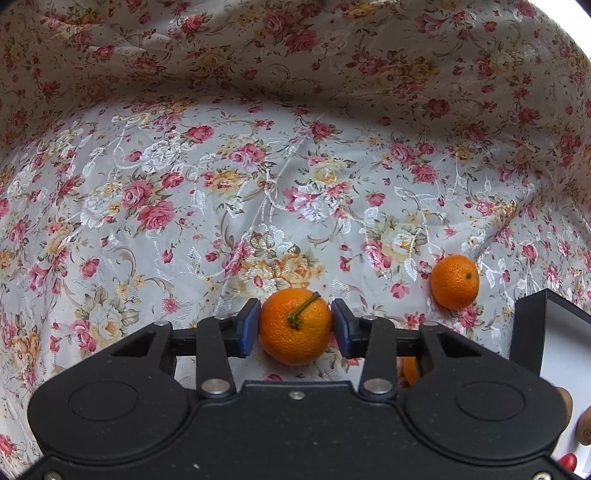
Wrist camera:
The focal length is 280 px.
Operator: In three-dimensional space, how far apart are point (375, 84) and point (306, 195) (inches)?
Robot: I get 5.4 in.
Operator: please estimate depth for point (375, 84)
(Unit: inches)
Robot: 9.1 in, roughly.
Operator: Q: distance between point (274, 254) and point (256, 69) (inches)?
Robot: It comes to 7.5 in.
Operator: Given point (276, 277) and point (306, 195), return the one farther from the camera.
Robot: Probably point (306, 195).
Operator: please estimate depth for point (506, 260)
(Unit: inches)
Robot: 8.5 in.
